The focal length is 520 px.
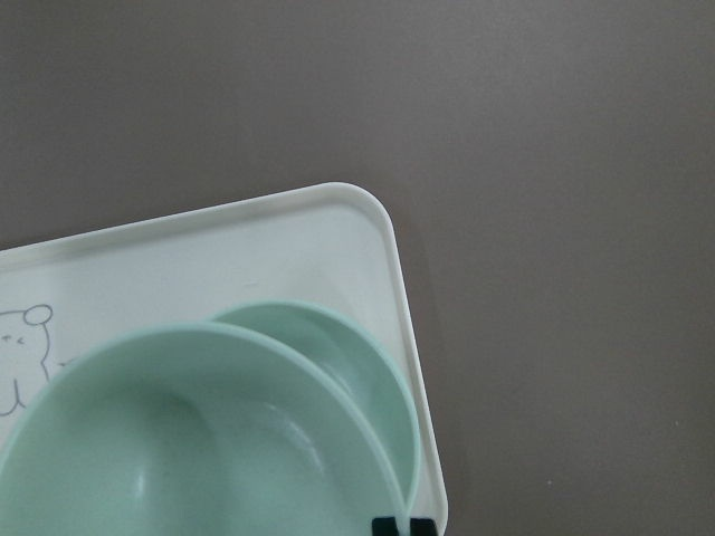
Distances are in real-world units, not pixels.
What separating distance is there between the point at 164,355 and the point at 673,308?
0.883ft

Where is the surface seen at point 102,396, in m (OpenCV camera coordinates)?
(-0.099, 0.051, 0.200)

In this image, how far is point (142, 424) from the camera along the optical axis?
205 millimetres

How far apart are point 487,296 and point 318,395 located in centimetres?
12.8

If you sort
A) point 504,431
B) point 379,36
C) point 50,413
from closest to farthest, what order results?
point 50,413 → point 504,431 → point 379,36

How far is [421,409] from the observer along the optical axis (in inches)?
11.48

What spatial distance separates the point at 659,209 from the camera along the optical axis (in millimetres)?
296

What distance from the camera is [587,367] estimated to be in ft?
0.961

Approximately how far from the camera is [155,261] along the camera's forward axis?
31.6 centimetres

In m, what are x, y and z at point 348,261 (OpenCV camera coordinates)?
(-0.006, -0.003, 0.305)

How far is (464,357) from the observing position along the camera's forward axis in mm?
299

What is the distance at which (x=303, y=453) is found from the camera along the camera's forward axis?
212 mm

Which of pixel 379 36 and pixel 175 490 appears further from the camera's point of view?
pixel 379 36

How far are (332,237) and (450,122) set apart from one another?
99 mm

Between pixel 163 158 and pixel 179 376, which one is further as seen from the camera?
pixel 163 158

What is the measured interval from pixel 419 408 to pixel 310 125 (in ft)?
0.591

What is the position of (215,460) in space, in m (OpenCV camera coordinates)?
(-0.058, 0.079, 0.209)

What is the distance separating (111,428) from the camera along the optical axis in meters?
0.200

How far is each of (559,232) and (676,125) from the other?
93 mm

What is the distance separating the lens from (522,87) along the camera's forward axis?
1.010ft

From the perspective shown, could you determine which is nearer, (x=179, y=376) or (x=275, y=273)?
(x=179, y=376)

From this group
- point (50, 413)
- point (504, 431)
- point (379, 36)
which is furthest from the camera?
point (379, 36)

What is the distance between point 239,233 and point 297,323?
0.214ft
